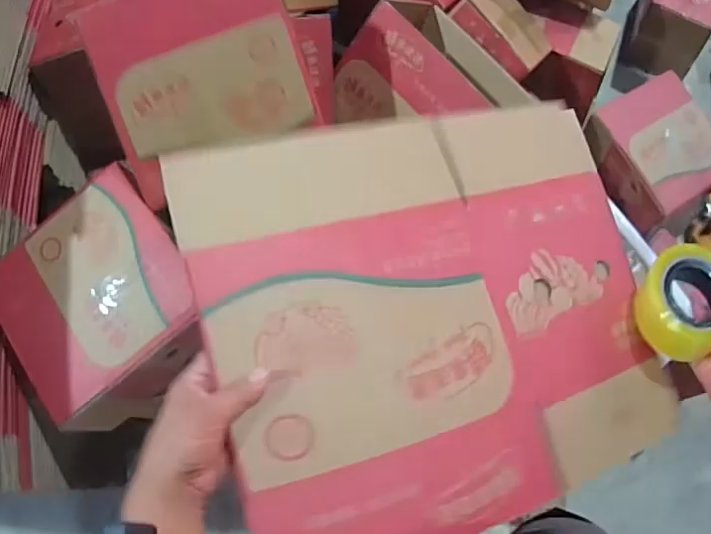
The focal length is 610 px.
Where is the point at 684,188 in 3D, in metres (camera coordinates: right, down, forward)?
(0.740, -0.156, 1.216)

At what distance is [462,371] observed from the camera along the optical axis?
491mm

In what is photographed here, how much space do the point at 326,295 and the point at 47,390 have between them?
0.503 metres

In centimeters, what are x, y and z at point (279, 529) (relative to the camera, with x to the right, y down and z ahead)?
(-5.2, 19.4, 41.6)

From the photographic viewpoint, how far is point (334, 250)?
1.627 ft

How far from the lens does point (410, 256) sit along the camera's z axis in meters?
0.516

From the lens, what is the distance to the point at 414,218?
0.530m

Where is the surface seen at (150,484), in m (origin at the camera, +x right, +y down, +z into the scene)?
(-0.139, 0.156, 0.393)

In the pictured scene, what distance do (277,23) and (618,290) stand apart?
51.8 centimetres

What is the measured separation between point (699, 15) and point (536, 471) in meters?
1.357

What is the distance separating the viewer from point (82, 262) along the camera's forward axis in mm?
784

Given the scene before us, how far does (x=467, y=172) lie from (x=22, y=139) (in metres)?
0.818

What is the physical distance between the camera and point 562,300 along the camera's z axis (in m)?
0.552

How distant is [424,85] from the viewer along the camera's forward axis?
88.0 cm

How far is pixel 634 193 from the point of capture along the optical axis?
4.152 ft

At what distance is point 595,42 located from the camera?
121.6 cm
